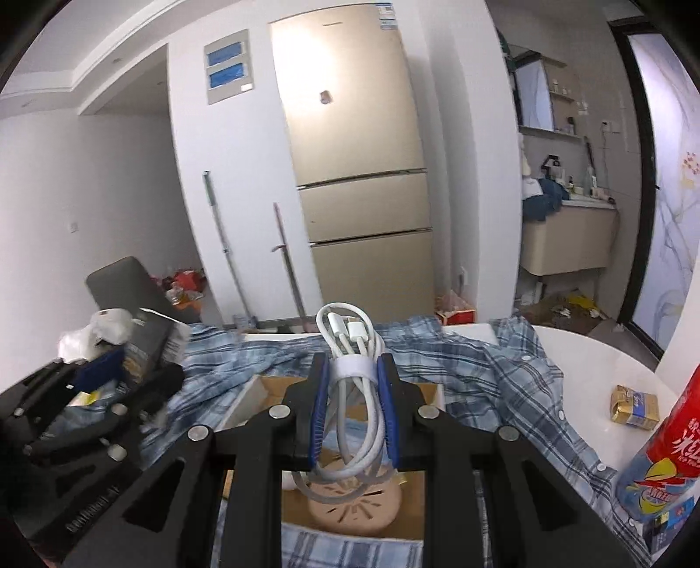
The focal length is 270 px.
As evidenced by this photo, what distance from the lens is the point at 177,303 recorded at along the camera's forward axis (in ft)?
7.603

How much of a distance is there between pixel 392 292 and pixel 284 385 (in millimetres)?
917

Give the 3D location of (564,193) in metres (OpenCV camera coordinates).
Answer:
(1.085, -0.497, 0.964)

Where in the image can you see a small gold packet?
(634, 406)

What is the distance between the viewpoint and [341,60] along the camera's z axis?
76.2 centimetres

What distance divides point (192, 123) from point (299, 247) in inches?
45.12

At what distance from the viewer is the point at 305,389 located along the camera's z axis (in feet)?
0.316

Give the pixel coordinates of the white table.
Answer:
[581, 350]

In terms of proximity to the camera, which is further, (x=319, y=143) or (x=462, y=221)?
(x=462, y=221)

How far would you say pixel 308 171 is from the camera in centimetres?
98.5

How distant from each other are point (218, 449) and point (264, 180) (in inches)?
64.89

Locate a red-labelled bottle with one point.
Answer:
(669, 450)

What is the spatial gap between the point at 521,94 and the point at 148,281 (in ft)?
8.059

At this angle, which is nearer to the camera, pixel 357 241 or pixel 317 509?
pixel 317 509

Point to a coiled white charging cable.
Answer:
(350, 350)

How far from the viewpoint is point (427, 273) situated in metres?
1.149

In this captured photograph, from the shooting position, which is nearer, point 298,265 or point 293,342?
point 293,342

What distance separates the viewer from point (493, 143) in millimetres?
939

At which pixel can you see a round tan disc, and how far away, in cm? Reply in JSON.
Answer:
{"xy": [354, 511], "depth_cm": 17.4}

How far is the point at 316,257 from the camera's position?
1149 mm

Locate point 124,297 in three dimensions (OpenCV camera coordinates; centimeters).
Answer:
(-88.1, 2.3, 78.5)

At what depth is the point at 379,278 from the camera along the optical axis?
117.4 cm

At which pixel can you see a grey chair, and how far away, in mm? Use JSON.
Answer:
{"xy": [123, 284], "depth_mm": 792}
